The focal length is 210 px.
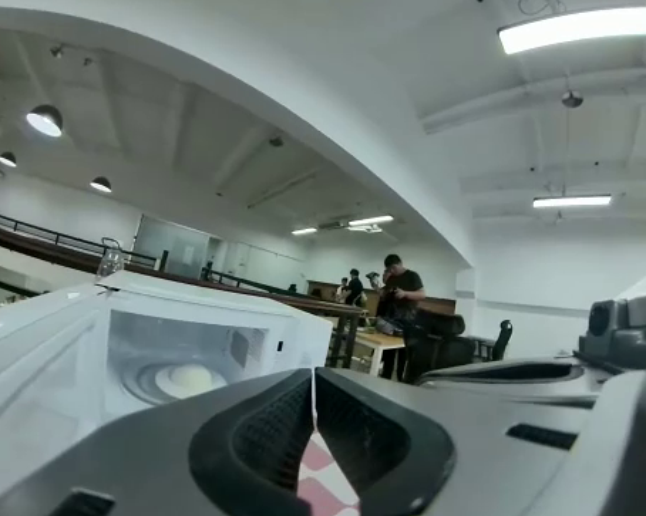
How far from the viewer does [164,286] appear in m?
0.348

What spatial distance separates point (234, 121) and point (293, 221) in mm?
2947

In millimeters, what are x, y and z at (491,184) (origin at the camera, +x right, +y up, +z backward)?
(2807, 1225, -2999)

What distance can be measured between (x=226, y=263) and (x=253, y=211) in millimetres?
1510

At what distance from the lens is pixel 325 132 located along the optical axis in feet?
4.562

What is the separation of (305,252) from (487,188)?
13.449 feet

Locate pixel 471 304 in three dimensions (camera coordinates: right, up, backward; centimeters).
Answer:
(289.4, -90.2, -371.3)

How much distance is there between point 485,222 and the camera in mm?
3746

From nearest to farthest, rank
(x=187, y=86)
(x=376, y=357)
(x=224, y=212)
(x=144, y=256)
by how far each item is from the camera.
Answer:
(x=376, y=357) → (x=187, y=86) → (x=144, y=256) → (x=224, y=212)

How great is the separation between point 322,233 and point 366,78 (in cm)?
399.7

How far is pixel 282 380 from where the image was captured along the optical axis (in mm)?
93

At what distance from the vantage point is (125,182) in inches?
137.68

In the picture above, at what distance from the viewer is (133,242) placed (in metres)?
3.758

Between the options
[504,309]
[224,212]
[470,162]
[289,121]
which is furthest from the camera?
[224,212]

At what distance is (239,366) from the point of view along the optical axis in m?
0.459

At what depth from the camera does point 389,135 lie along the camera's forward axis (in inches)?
76.84

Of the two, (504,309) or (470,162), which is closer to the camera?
(470,162)

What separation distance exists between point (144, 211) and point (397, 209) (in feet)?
16.380

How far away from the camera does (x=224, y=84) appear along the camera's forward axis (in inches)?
39.40

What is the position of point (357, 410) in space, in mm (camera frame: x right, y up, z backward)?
(14, -60, -74)

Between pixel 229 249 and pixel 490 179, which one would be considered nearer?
pixel 490 179

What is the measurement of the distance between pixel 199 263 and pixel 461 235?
553.3 centimetres

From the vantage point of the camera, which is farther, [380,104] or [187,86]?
[187,86]
